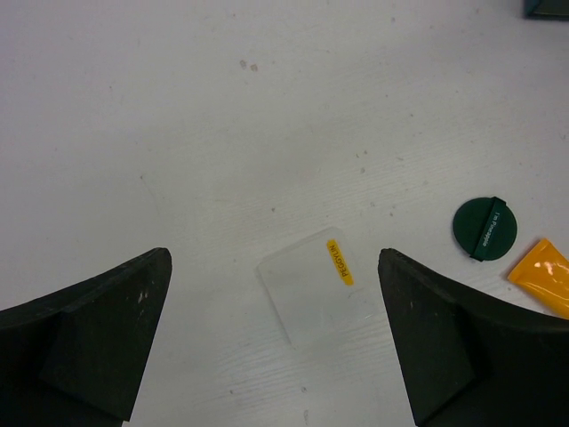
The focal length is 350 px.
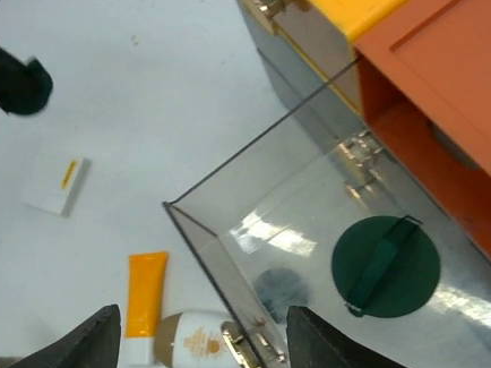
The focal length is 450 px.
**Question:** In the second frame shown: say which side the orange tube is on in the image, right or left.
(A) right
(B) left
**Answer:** (B) left

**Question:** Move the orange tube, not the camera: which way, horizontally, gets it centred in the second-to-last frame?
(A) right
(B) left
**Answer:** (B) left

